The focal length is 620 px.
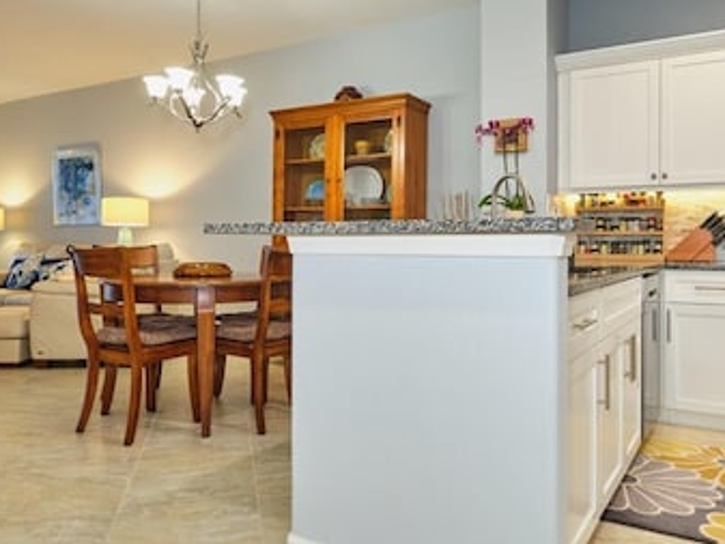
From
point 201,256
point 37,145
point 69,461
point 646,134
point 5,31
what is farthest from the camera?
point 37,145

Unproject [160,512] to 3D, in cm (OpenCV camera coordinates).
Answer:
(-72, 85, 234)

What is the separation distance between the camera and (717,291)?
10.2ft

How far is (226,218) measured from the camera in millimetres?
5700

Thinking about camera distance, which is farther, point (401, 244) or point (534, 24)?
point (534, 24)

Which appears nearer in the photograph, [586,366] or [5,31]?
[586,366]

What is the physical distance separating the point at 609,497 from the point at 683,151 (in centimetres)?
206

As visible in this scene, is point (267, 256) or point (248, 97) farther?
point (248, 97)

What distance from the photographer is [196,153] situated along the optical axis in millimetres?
5871

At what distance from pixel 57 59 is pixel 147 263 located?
3.56m

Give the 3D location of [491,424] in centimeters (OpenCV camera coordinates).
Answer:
(31, 36, 151)

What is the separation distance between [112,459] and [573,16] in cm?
362

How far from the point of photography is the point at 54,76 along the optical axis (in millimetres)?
6305

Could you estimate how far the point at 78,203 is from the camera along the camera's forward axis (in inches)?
271

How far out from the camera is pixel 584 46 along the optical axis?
3.78 m

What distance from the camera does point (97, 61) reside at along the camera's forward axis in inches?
227

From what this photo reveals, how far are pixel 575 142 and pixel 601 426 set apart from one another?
83.9 inches

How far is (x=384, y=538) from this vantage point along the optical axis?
169 centimetres

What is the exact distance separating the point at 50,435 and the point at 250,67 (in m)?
3.48

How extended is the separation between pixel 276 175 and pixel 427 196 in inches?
47.4

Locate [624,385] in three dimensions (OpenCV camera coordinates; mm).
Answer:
(996, 422, 2358)

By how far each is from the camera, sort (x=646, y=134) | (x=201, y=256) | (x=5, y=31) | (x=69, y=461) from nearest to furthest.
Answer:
(x=69, y=461), (x=646, y=134), (x=5, y=31), (x=201, y=256)

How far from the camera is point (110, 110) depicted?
652 cm
